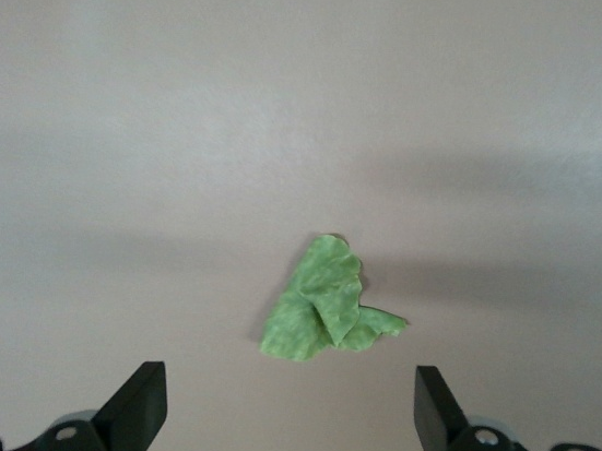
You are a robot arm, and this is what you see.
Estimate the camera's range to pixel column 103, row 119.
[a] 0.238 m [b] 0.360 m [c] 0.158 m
[b]
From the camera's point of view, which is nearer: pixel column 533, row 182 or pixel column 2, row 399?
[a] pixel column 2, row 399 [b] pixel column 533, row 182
[b]
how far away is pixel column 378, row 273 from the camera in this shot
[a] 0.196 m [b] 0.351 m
[b]
